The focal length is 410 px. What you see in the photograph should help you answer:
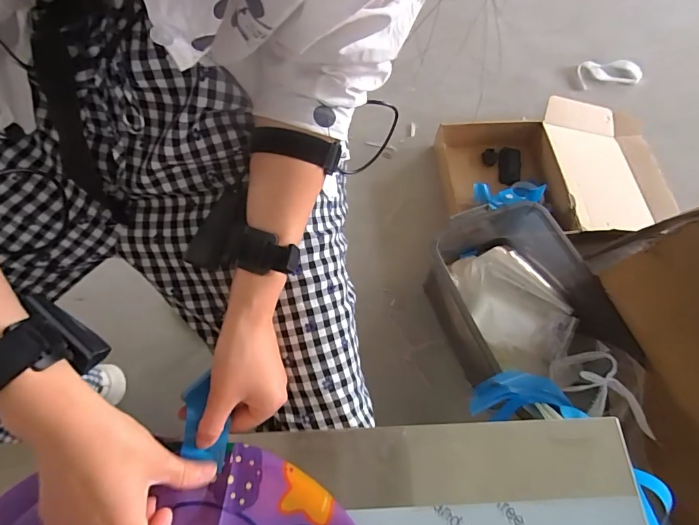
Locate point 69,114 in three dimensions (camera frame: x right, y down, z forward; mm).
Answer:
(-212, -111, 312)

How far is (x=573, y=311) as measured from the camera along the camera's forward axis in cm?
79.5

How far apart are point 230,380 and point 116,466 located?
3.64 inches

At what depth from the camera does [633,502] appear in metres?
0.35

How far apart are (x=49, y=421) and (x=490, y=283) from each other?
30.20 inches

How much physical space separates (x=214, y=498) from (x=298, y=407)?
10.0 centimetres

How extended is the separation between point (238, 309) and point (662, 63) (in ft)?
5.77

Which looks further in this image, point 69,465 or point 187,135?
point 187,135

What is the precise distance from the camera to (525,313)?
81.7 centimetres

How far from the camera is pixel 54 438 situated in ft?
0.87

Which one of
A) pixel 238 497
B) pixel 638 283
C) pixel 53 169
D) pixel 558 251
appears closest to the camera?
pixel 238 497

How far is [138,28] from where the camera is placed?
0.32 m

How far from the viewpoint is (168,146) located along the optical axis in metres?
0.35

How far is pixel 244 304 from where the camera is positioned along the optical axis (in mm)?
337

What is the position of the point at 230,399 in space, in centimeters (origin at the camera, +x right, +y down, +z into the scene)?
(-9.8, 11.2, 34.0)

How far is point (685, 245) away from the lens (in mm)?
586

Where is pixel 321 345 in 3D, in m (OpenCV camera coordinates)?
(-0.027, 0.080, 0.400)

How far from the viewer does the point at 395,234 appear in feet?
3.35

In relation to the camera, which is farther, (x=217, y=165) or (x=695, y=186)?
(x=695, y=186)

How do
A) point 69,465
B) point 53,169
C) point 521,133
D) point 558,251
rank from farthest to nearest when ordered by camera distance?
point 521,133
point 558,251
point 53,169
point 69,465

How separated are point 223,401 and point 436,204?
2.689ft

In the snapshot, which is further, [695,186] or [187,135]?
[695,186]

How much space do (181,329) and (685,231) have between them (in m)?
0.92
